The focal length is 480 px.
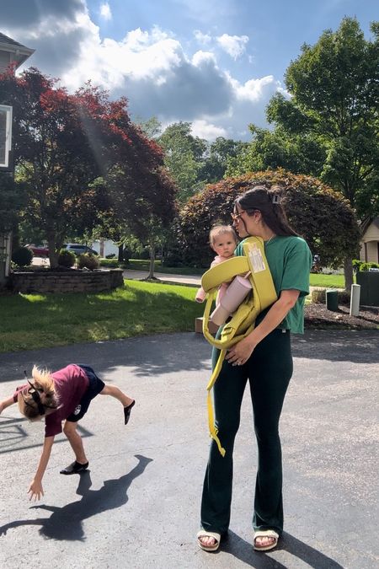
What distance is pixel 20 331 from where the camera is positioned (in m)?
8.80

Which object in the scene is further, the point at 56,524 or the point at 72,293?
the point at 72,293

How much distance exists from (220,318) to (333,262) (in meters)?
11.2

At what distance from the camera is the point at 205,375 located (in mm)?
6449

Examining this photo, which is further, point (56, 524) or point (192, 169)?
point (192, 169)

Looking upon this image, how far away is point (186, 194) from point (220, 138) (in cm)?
4929

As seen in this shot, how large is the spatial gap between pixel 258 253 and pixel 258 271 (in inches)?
3.8

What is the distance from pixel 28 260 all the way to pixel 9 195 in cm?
871

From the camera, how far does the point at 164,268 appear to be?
109 ft

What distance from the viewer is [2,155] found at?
816 centimetres

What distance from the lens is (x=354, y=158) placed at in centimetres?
1534

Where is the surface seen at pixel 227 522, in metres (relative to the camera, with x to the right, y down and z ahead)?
(0.21, 1.32, 2.65)

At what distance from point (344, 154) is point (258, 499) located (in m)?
13.6

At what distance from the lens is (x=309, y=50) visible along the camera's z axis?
15484 millimetres

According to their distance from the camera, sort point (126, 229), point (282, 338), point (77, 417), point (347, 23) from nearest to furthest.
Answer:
point (282, 338)
point (77, 417)
point (347, 23)
point (126, 229)

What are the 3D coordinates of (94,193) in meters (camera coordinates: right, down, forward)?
(-2.96, -2.84, 14.88)

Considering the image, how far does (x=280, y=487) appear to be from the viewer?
2.62 m

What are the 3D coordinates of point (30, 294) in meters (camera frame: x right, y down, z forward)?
(-4.33, 0.28, 13.02)

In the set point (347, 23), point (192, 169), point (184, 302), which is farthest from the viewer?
point (192, 169)

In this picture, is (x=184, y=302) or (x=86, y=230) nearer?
(x=184, y=302)

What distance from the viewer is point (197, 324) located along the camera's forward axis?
958 cm

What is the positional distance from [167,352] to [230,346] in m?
5.58

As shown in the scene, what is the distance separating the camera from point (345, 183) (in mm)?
15711
